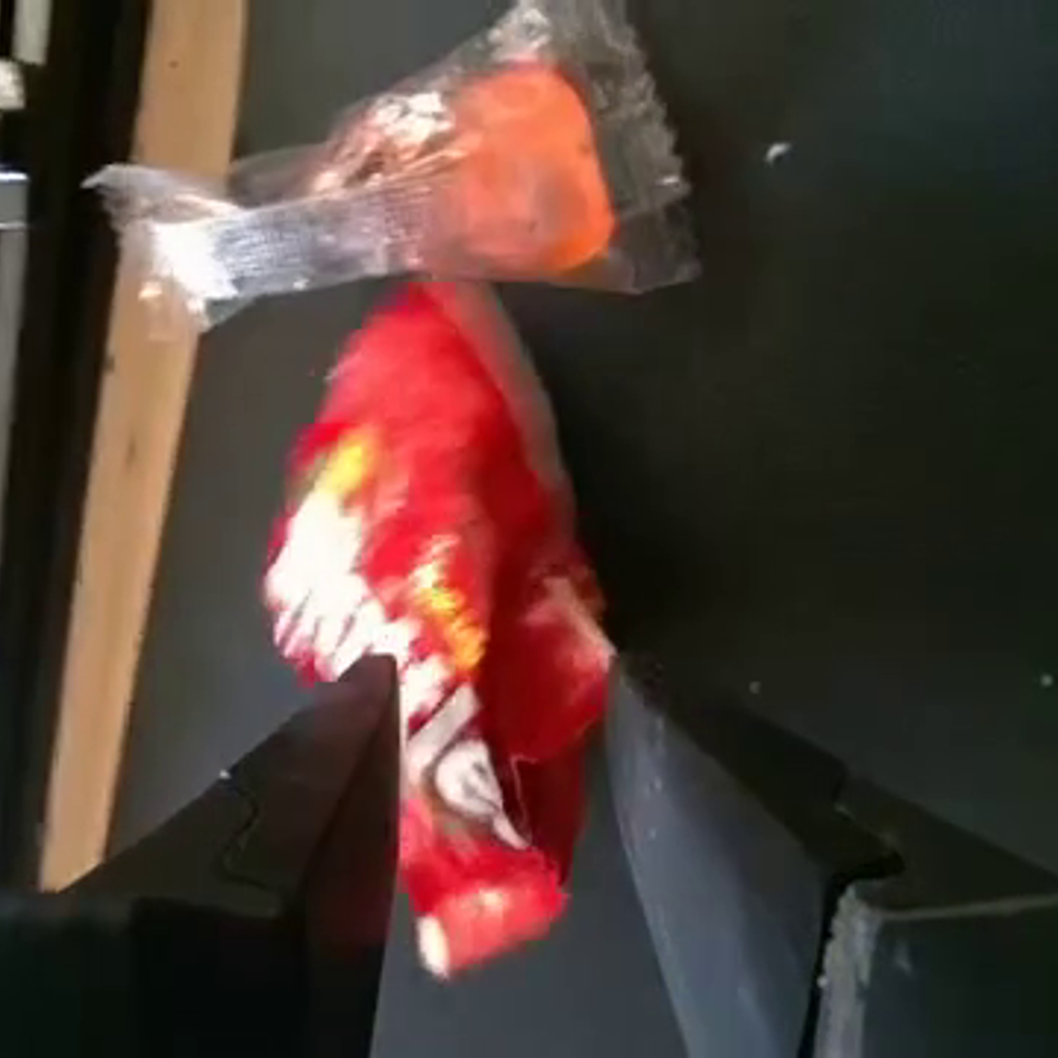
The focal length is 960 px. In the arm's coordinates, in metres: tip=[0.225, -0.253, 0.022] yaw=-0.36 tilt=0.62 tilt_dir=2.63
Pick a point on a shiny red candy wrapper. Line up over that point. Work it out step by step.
Shiny red candy wrapper: pixel (454, 662)
Where the gripper would land: (529, 684)
Offset right in the image ≈ -0.007 m
Offset up in the image ≈ 0.003 m
Image right, in the arm's axes = (cos(yaw), sin(yaw)) = (cos(-0.36), sin(-0.36)) = (0.936, -0.352)
Image up, in the arm's axes = (-sin(yaw), cos(yaw)) = (0.352, 0.936)
Move = offset right * image right + offset up * image up = -0.007 * (0.936, -0.352) + 0.003 * (0.352, 0.936) = (-0.005, 0.005) m
Target = tip + move = (0.225, -0.253) + (-0.005, 0.005) = (0.220, -0.248) m
Distance to move = sqrt((-0.005)^2 + 0.005^2) = 0.007 m
Already lined up (within 0.02 m)? 0.007 < 0.02, so yes
